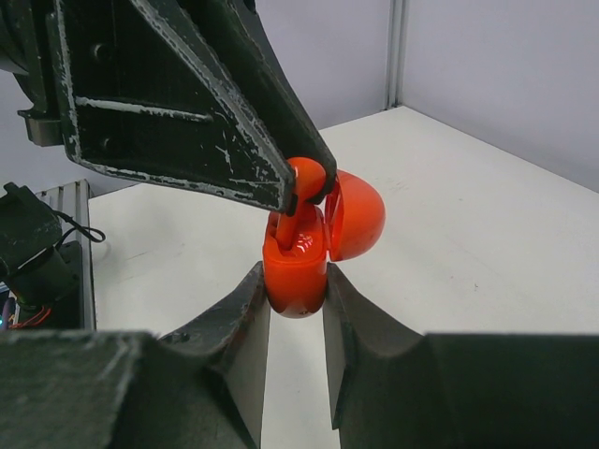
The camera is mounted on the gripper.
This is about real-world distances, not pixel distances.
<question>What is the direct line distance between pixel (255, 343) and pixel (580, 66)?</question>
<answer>Approximately 25.7 in</answer>
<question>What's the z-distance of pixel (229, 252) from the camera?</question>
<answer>Approximately 19.8 in</answer>
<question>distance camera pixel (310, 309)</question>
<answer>Approximately 4.6 in</answer>
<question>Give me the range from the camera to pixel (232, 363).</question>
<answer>Approximately 2.5 in</answer>
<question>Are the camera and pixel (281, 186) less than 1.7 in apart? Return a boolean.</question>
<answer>False</answer>
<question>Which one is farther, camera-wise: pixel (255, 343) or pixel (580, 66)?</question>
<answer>Pixel (580, 66)</answer>
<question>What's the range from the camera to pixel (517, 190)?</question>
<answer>Approximately 22.1 in</answer>
